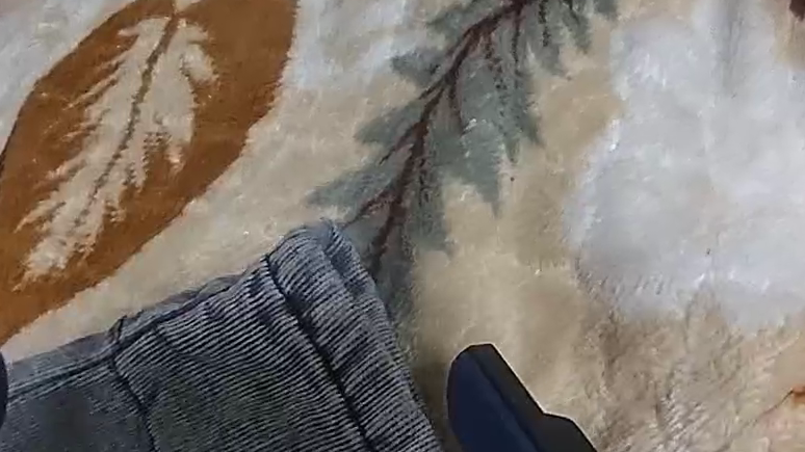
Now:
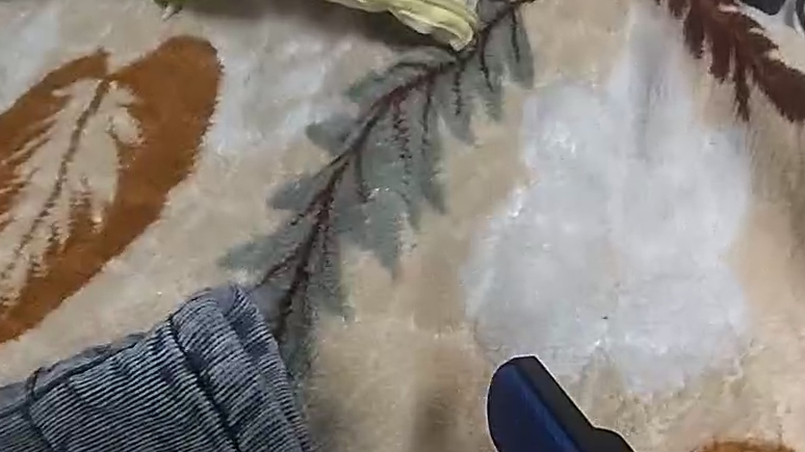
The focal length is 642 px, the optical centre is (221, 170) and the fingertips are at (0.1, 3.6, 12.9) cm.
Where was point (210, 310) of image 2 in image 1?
[309, 249]
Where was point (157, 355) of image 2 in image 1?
[255, 298]
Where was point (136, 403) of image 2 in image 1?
[232, 349]
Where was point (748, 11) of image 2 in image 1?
out of view
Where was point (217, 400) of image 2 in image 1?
[320, 343]
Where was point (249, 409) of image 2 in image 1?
[354, 352]
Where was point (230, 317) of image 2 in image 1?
[329, 255]
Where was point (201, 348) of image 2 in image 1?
[302, 289]
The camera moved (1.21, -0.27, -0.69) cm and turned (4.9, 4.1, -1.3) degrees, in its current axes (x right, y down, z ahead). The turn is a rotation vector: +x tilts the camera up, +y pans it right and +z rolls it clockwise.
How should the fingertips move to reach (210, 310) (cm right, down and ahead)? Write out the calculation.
Match in image 1: (309, 249)
Lens distortion: small
With the camera's turn undone = (309, 249) rotated by (-4.9, -4.1, 1.3) degrees = (261, 306)
Shift in x = 261 − 210 = 51 px
Pixels from centre = 261 − 221 = 40 px
Depth = (focal length × move right − pixels from centre × move ahead) / shift = (642 × 1.21 − 40 × (-0.69)) / 51 = (776.82 − (-27.6)) / 51 = 804.42 / 51 = 15.8 cm
Right of the camera = (x − centre x) × depth / focal length = (210 − 221) × 15.8 / 642 = -0.3 cm
Down from the camera = (y − centre y) × depth / focal length = (310 − 170) × 15.8 / 642 = 3.4 cm
Offset = (right, down, depth) − fingertips = (-0.3, 3.4, 15.8) − (0.1, 3.6, 12.9) = (-0.4, -0.2, 2.9) cm
Between the fingers? no
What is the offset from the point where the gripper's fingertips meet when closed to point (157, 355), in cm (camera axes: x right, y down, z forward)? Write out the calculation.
Match in image 1: (255, 298)
Lens distortion: small
With the camera's turn undone = (255, 298) rotated by (-4.9, -4.1, 1.3) degrees = (206, 356)
Shift in x = 206 − 157 = 49 px
Pixels from centre = 206 − 221 = -15 px
Depth = (focal length × move right − pixels from centre × move ahead) / shift = (642 × 1.21 − (-15) × (-0.69)) / 49 = (776.82 − 10.35) / 49 = 766.47 / 49 = 15.6 cm
Right of the camera ≈ -1.6 cm
Down from the camera ≈ 4.7 cm
Offset = (right, down, depth) − fingertips = (-1.6, 4.7, 15.6) − (0.1, 3.6, 12.9) = (-1.7, 1.1, 2.7) cm
Between the fingers? no
